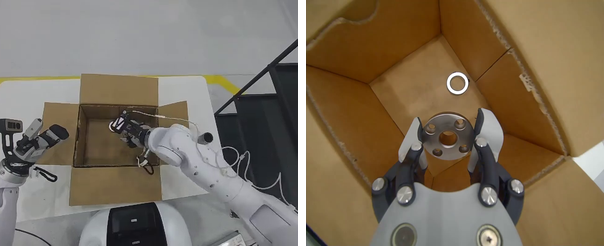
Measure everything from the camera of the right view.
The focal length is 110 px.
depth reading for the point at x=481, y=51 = 16 cm
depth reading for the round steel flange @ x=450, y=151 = 12 cm
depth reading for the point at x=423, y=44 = 26 cm
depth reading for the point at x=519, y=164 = 17 cm
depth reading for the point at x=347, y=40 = 14 cm
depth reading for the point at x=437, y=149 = 12 cm
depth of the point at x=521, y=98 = 15 cm
